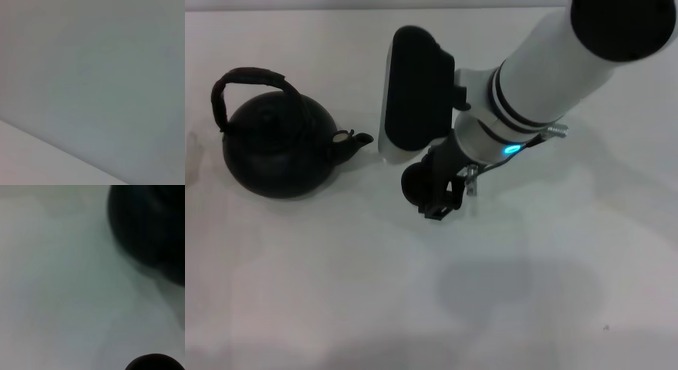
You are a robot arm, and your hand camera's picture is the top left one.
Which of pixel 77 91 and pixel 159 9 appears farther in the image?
pixel 77 91

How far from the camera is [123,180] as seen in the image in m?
0.457

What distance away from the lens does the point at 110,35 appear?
1.332ft

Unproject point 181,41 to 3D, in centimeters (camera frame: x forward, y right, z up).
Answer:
(37.4, 11.8, 6.7)

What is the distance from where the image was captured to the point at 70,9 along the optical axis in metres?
0.418

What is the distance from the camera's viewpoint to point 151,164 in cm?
43.4

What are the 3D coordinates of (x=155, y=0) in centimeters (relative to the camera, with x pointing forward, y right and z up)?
(37.3, 8.2, 12.0)

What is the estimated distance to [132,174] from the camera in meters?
0.450

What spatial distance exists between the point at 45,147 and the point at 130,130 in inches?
5.83

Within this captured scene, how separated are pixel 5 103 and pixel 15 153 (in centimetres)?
11.1

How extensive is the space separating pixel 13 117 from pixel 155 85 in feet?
0.850

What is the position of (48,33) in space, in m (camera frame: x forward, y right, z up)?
(0.443, -0.067, 0.090)

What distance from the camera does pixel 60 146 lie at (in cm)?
48.9

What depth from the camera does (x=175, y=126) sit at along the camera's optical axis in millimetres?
407

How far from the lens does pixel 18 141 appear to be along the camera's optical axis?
18.68 inches

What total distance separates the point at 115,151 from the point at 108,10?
0.216 metres

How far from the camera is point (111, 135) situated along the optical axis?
448 mm

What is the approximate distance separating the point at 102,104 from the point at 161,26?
0.145 metres

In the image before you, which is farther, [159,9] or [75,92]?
[75,92]

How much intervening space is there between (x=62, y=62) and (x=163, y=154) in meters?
0.210
